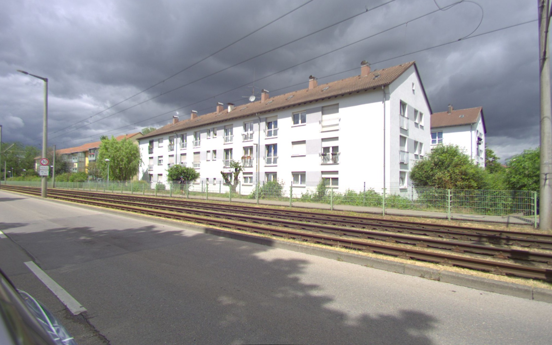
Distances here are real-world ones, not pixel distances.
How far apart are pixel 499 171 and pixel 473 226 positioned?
9976 mm

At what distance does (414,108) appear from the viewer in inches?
990

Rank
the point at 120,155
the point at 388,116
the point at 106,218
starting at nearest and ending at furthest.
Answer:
the point at 106,218, the point at 388,116, the point at 120,155

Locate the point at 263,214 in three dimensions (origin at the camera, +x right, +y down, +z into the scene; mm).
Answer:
(-363, 1855, 12761)

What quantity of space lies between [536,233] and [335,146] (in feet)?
54.4

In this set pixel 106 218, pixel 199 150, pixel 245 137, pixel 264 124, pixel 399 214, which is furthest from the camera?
pixel 199 150

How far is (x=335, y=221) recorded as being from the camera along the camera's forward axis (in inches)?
409

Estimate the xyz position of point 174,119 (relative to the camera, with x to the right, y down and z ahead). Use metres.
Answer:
(-17.72, -9.23, 51.99)

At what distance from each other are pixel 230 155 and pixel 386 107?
1858 cm

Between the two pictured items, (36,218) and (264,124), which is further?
(264,124)

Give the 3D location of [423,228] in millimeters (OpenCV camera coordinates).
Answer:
(5078, 1857, 9619)

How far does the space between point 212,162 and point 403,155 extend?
22.1 metres

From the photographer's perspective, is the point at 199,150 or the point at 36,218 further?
the point at 199,150

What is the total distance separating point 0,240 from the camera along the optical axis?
715cm

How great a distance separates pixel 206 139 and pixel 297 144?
14.7 m

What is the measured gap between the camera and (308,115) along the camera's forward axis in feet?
84.5

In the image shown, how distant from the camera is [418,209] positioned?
13.7m

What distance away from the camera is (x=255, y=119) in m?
30.5

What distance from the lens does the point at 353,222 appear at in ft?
32.7

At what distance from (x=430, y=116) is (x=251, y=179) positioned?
19444 mm

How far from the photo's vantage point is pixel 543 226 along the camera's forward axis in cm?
900

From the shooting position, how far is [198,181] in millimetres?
37911

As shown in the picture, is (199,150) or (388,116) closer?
(388,116)
